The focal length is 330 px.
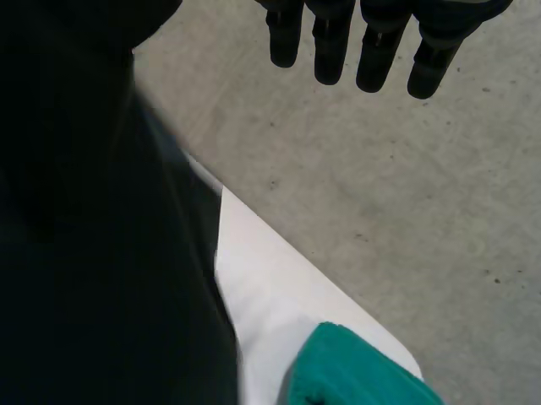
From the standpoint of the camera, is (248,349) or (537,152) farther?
(537,152)

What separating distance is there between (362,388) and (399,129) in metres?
0.46

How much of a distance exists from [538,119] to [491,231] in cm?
20.2

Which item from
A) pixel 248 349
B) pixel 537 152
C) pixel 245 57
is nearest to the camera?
pixel 248 349

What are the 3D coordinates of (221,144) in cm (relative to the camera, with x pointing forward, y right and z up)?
(71.6, -9.8, 11.8)

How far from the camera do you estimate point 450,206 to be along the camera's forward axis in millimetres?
604

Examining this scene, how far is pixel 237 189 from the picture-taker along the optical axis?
2.352 feet

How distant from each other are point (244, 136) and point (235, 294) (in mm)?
382

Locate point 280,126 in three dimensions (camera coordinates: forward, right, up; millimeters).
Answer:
(675, 26, 149)

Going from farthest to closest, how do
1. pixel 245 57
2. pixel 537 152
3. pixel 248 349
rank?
pixel 245 57 → pixel 537 152 → pixel 248 349

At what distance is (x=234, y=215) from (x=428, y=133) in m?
0.38

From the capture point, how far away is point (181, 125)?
0.74 m

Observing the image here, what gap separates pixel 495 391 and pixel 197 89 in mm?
840

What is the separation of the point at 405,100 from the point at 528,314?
442mm

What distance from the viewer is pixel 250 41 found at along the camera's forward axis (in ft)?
2.20

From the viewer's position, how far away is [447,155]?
595 millimetres

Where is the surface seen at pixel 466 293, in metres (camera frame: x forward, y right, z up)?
(0.614, 0.369, -0.174)

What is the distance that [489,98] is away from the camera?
1.858 ft

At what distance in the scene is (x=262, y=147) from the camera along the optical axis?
691 mm

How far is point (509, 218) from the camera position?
1.902ft

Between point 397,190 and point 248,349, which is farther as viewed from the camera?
point 397,190

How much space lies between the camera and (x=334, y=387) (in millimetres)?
284
